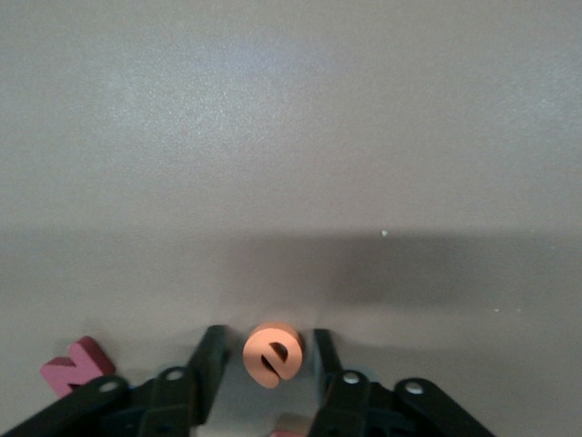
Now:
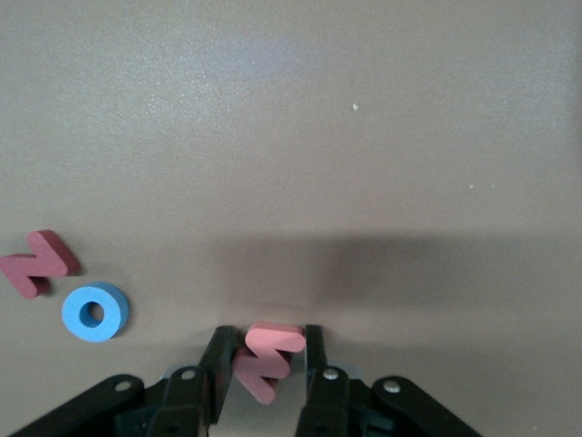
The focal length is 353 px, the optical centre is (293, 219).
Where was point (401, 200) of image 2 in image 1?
[426, 321]
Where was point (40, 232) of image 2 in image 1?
[80, 342]
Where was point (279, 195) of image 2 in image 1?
[307, 312]
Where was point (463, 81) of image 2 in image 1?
[491, 209]
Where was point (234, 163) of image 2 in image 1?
[264, 281]
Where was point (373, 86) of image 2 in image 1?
[402, 212]
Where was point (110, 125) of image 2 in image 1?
[147, 241]
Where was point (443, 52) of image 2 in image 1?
[472, 181]
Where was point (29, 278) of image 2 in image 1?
[69, 385]
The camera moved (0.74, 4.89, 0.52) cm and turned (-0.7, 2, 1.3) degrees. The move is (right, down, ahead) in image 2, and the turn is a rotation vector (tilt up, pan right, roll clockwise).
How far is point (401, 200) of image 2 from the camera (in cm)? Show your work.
In image 1: (426, 321)
Lens distortion: small
With the camera's turn undone = (426, 321) rotated by (0.7, -2, -1.3) degrees = (414, 312)
Disparity in y = 312 - 200 = 112 px
Pixels from centre = 312 - 219 = 93 px
Depth = (focal length × move down - pixels from centre × move ahead) / disparity = (353 × 4.89 - 93 × 0.52) / 112 = (1726.17 - 48.36) / 112 = 1677.81 / 112 = 15.0 cm
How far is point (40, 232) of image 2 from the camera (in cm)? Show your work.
In image 1: (80, 342)
Lens distortion: small
With the camera's turn undone = (80, 342) rotated by (0.7, -2, -1.3) degrees = (67, 345)
Disparity in y = 345 - 232 = 113 px
Pixels from centre = 345 - 219 = 126 px
Depth = (focal length × move down - pixels from centre × move ahead) / disparity = (353 × 4.89 - 126 × 0.52) / 113 = (1726.17 - 65.52) / 113 = 1660.65 / 113 = 14.7 cm
